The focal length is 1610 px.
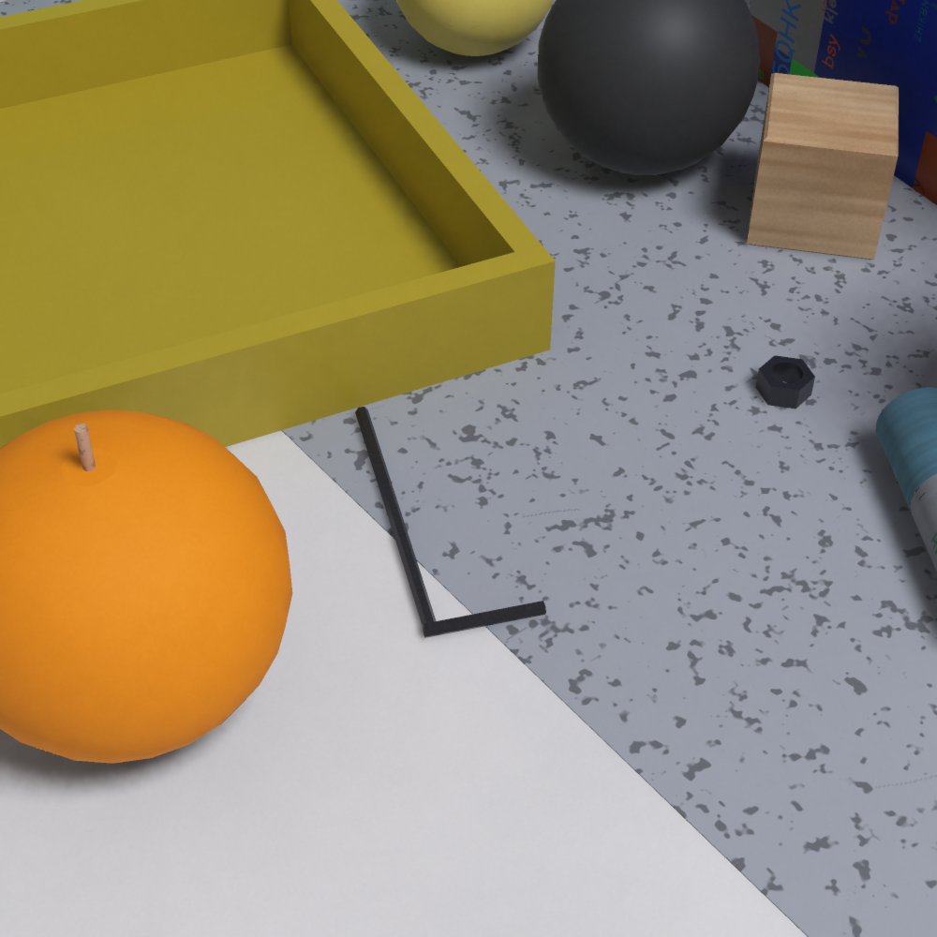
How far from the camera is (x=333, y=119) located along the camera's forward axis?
517mm

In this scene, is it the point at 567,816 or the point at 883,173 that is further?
the point at 883,173

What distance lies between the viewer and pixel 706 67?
456mm

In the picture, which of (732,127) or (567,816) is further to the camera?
(732,127)

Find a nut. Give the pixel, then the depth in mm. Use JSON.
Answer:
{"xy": [784, 374], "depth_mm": 429}

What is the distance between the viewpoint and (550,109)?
482mm

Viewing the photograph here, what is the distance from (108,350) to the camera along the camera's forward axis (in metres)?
0.43

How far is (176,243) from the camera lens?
18.44 inches

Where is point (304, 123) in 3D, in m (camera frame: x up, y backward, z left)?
(0.111, -0.515, 0.053)

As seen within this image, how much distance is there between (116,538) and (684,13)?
9.59 inches

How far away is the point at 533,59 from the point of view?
55.1 cm

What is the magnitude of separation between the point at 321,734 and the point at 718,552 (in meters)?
0.11

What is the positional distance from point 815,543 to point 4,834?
0.646ft

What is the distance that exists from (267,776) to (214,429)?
10.2 centimetres

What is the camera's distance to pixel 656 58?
45.2cm

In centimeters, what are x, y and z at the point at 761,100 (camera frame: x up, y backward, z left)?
(12.2, -53.3, -9.7)

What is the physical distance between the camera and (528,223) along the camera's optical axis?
0.48 m
